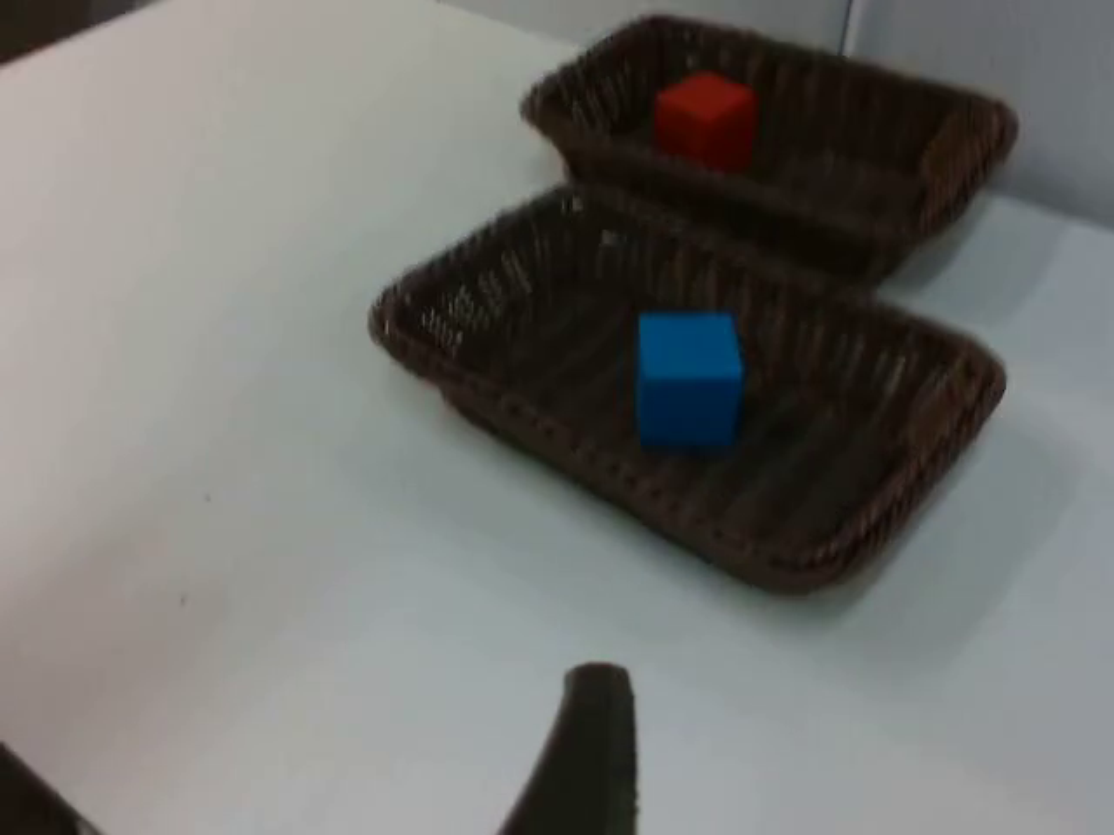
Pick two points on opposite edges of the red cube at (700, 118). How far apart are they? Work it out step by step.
True size ≈ 6.8 cm
Edge pixels: (656, 111), (755, 128)
Size in pixels = √((755 - 656)² + (128 - 111)²) = 100 px
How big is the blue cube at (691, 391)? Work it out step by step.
True size ≈ 6.9 cm
Edge pixels: (691, 313), (691, 447)
Size in pixels = 447 - 313 = 134 px
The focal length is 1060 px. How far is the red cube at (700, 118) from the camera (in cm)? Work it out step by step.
Depth = focal length × true size / size in pixels = 1060 × 6.8 / 100 = 72.1 cm
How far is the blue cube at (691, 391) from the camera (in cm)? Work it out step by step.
Depth = focal length × true size / size in pixels = 1060 × 6.9 / 134 = 54.6 cm
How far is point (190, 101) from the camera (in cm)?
86.1
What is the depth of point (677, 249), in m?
0.614
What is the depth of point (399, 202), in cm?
75.1
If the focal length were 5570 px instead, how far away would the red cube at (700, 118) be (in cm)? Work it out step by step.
Depth = focal length × true size / size in pixels = 5570 × 6.8 / 100 = 378.8 cm
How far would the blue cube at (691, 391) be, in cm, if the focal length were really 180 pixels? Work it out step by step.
Depth = focal length × true size / size in pixels = 180 × 6.9 / 134 = 9.3 cm
